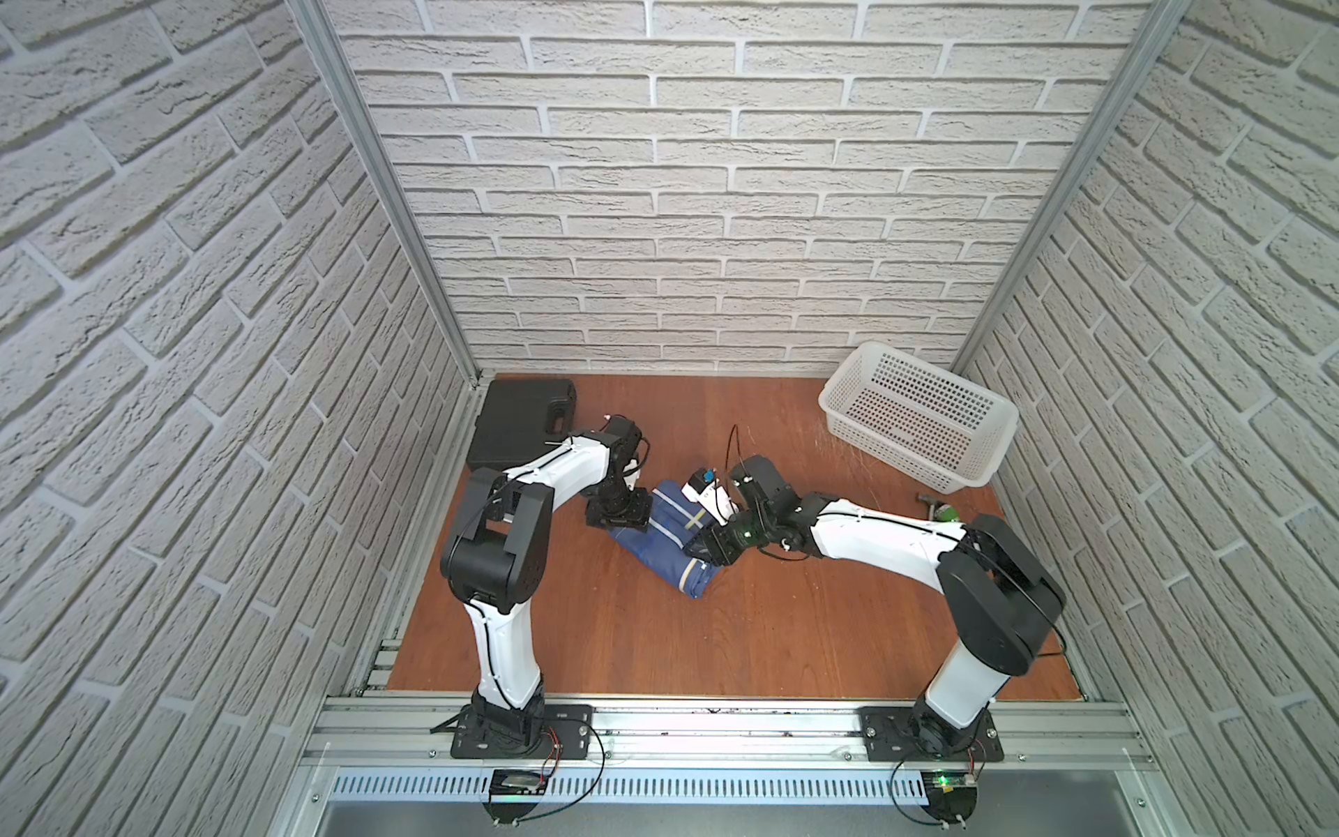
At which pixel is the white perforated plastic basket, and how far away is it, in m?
(941, 430), 1.120 m
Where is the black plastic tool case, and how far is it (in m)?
(517, 416), 1.071 m
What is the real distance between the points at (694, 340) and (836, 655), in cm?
72.2
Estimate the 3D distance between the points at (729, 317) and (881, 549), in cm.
71.0
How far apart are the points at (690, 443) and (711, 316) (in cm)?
29.3
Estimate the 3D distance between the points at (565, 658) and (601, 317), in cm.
70.3
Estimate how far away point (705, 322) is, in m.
1.15
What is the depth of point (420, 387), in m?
1.04
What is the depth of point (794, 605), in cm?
88.8
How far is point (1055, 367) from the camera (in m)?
0.93
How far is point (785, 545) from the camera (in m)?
0.67
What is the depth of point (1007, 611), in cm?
46.7
